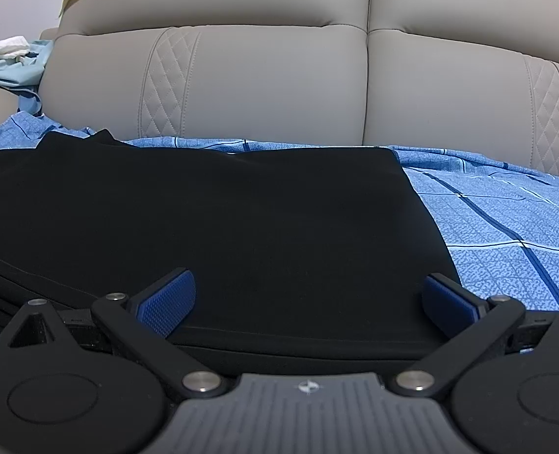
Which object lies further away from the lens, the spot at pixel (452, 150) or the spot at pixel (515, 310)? the spot at pixel (452, 150)
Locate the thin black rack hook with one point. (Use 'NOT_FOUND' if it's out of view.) NOT_FOUND
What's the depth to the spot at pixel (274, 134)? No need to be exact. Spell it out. five hundred sixty-nine millimetres
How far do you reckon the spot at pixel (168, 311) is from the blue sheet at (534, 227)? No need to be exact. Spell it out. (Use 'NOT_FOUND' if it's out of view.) two hundred forty-eight millimetres
